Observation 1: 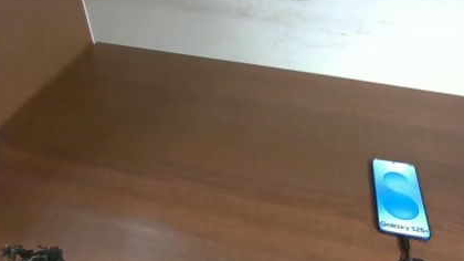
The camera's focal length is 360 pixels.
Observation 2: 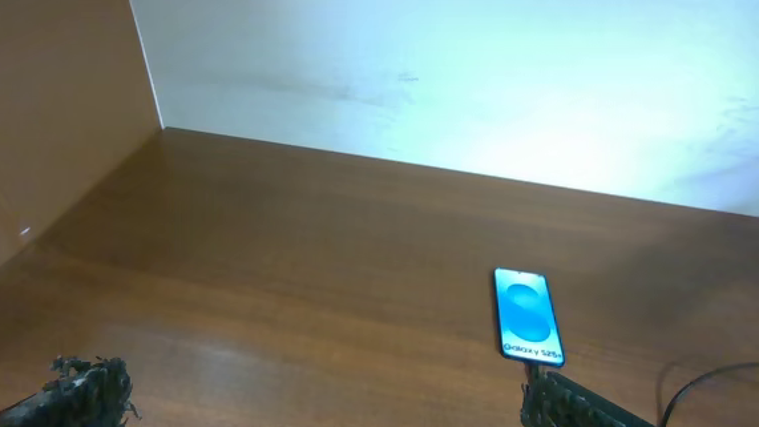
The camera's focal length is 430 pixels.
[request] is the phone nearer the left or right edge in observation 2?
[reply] right
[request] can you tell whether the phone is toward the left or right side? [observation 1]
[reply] right
